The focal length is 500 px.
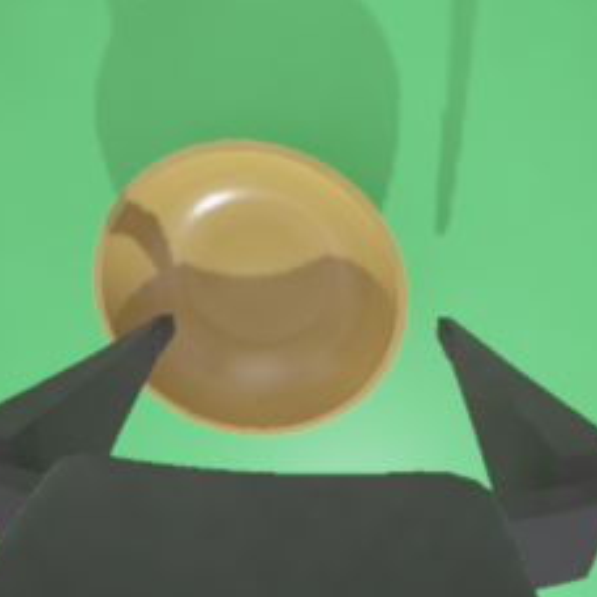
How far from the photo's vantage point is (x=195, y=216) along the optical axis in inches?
6.47

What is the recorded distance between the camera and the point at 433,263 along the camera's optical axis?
171 millimetres

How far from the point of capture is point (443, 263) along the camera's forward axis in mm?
171

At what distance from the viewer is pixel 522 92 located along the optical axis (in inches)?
5.71

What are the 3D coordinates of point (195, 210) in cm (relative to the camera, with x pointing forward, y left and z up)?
(16.3, 3.5, 2.8)

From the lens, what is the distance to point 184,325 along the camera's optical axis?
17.9 centimetres

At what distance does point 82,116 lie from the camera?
0.524ft

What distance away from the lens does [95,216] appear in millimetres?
174

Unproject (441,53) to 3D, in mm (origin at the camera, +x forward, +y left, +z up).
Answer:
(143, -46, 78)

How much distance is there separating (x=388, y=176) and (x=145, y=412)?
139 mm

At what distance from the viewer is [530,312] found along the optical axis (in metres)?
0.176
